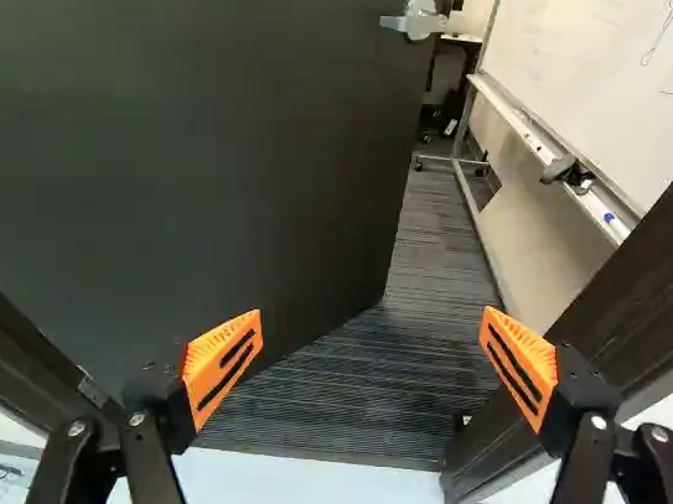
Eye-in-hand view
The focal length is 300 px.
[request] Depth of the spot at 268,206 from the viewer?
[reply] 68.3cm
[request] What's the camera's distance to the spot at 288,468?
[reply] 86.6cm
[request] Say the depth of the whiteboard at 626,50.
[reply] 66.4cm
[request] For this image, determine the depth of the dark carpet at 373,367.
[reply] 107.5cm
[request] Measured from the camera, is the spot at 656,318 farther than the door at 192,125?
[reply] nope
